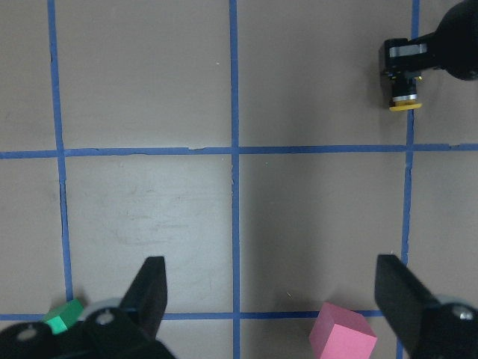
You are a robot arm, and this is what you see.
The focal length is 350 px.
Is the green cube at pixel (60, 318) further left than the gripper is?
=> Yes
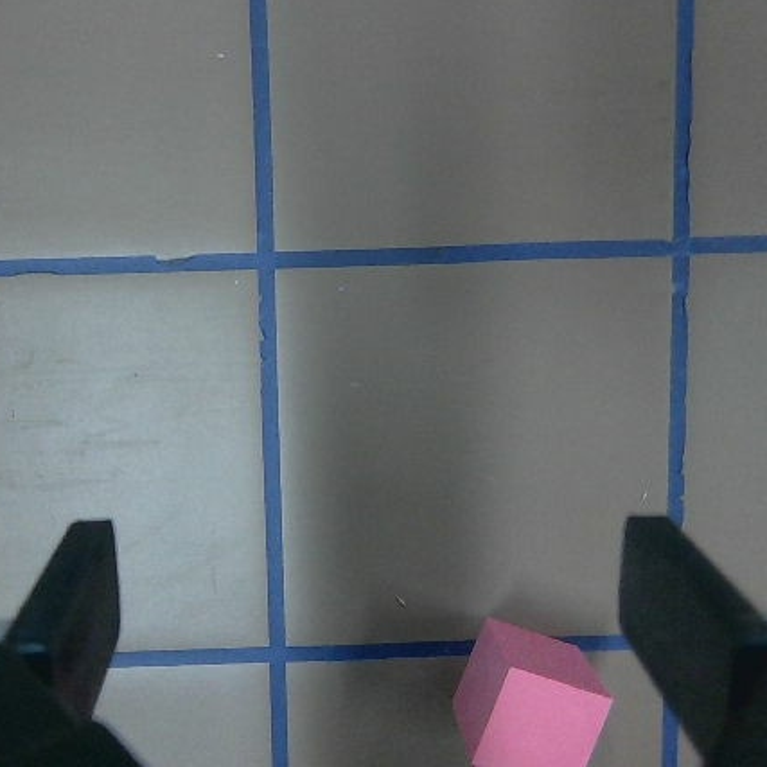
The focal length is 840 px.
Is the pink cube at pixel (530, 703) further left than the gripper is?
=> No
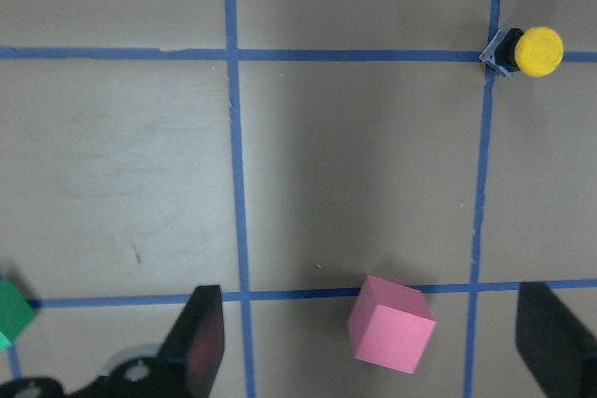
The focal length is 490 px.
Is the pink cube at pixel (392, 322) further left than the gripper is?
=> No
